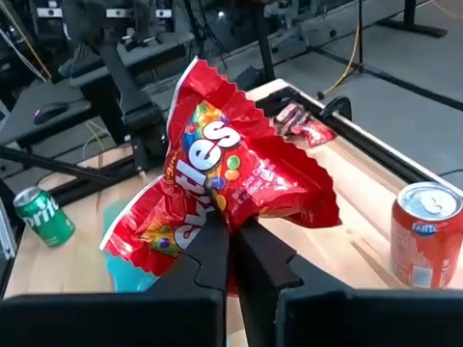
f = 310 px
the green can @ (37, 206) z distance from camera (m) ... 0.58
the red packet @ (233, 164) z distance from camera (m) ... 0.10
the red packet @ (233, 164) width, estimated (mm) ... 31
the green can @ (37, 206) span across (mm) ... 63
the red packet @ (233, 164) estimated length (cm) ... 7
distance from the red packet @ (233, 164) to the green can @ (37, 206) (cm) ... 58
